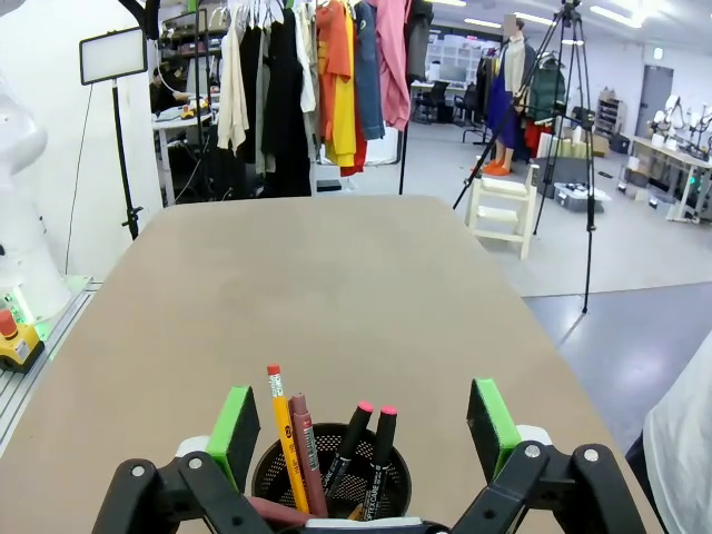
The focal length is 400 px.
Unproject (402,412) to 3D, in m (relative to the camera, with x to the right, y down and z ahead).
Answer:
(0.042, 0.124, 0.357)

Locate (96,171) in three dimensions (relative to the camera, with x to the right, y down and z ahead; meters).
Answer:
(-1.010, -0.408, 1.308)

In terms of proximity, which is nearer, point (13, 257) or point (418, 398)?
point (418, 398)

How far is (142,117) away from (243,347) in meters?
1.797

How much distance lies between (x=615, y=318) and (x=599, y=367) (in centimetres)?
50.9

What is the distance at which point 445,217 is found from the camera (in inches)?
29.48

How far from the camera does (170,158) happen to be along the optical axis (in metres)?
3.169

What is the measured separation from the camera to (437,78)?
5.754 metres

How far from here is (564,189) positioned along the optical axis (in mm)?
3404

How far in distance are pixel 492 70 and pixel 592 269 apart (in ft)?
9.639

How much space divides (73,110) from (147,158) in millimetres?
683

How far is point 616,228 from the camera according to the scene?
314.8cm

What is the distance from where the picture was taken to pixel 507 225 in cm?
293.2

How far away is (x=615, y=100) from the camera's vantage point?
5.407m

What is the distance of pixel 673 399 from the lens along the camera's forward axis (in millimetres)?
389

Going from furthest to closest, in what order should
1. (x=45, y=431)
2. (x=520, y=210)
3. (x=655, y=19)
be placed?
(x=655, y=19) → (x=520, y=210) → (x=45, y=431)

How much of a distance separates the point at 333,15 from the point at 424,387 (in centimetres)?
162.8

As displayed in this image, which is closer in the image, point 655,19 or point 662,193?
point 662,193

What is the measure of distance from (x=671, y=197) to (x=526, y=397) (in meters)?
5.052

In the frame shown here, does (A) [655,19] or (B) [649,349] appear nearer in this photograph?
(B) [649,349]

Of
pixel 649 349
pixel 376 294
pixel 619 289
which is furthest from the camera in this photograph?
pixel 619 289

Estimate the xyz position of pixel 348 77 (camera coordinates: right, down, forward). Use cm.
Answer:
(-3.1, -82.9, 154.1)

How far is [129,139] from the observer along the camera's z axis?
161.5 centimetres
